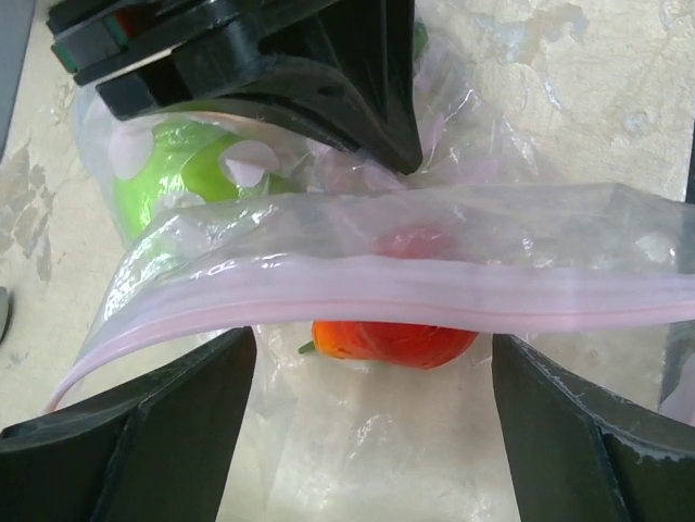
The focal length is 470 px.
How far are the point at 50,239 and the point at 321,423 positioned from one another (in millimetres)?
239

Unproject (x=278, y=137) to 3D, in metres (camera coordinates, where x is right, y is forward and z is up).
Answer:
(-0.027, 0.191, 0.049)

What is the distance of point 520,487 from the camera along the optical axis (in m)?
0.11

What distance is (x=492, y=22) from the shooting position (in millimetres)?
238

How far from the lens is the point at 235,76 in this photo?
4.24 inches

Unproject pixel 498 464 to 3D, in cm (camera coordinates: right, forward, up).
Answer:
(6.4, 19.2, -8.7)

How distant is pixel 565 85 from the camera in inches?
8.47

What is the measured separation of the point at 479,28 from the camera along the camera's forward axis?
0.24 meters

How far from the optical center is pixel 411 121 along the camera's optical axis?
0.20 meters

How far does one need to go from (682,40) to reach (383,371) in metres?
0.20

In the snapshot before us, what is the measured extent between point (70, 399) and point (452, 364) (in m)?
0.24

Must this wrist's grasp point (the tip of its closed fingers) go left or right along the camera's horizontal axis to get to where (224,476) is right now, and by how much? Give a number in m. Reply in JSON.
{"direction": "left", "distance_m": 0.040}

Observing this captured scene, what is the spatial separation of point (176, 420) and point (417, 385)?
0.14 meters

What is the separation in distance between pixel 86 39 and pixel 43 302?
0.27 meters

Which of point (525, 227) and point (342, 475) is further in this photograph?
point (342, 475)

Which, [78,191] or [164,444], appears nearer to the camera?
[164,444]

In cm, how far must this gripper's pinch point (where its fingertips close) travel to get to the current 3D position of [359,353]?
4.4

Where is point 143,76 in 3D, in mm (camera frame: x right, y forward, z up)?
(-48, 117, 44)

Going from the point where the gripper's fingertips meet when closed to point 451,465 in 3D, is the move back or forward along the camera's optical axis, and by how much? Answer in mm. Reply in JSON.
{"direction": "forward", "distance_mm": 52}

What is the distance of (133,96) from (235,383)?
0.08 metres

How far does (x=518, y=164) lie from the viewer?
0.710 ft

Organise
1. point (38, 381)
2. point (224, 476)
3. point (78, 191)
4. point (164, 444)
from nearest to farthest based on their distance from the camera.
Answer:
1. point (164, 444)
2. point (224, 476)
3. point (38, 381)
4. point (78, 191)

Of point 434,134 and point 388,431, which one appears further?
point 434,134

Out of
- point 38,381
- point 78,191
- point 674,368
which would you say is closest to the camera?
point 674,368

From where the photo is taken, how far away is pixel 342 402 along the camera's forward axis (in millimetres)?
228

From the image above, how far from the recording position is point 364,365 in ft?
0.74

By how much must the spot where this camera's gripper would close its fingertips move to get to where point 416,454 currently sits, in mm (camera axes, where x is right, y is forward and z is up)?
(23, 60, -62)
